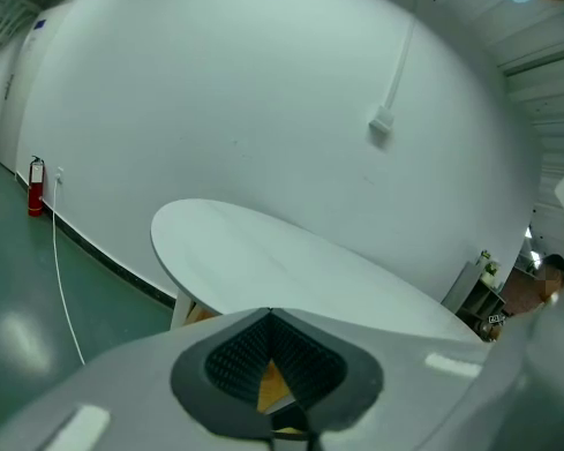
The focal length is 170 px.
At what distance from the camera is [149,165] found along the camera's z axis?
664 millimetres

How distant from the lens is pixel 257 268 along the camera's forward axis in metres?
0.276

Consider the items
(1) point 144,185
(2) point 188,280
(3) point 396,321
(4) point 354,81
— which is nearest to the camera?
(2) point 188,280

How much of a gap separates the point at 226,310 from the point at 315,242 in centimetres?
49.7

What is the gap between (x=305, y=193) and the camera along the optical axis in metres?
0.726

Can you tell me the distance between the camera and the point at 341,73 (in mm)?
594

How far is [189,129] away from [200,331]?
81.7 centimetres

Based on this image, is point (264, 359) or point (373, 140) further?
point (373, 140)

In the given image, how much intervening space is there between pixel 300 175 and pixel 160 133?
2.189 ft

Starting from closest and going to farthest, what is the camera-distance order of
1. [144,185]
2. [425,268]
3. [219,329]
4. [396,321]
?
[219,329]
[396,321]
[144,185]
[425,268]

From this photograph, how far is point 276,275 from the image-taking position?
282 mm

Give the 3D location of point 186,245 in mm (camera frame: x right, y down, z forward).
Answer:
(-143, 30, 238)

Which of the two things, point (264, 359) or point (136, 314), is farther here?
point (136, 314)

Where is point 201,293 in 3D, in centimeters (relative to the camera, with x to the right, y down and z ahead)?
(-8.5, 7.4, 16.8)

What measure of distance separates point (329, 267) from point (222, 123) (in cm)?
68.0

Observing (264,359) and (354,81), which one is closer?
(264,359)

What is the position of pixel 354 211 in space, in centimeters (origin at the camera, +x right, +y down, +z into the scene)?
(32.6, -6.1, 75.4)

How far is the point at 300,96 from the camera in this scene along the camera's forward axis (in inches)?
24.45

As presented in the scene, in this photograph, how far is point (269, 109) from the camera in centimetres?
63.2

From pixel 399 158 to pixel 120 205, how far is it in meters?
1.416

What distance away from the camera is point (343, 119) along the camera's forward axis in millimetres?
650

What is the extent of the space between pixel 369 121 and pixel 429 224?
0.614 metres

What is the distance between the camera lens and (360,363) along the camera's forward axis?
0.168ft
